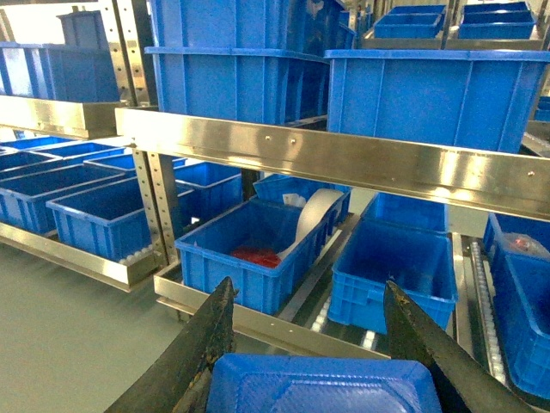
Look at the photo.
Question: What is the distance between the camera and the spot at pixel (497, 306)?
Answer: About 106.0 cm.

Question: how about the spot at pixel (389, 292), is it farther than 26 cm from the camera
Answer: No.

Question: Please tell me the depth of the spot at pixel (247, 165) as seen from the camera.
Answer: About 75.6 cm.

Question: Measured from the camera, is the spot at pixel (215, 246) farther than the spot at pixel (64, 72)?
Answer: Yes.

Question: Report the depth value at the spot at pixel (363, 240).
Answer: About 129.6 cm.

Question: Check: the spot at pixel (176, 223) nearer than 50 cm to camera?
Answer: No.

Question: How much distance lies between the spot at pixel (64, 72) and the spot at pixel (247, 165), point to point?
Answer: About 66.1 cm.

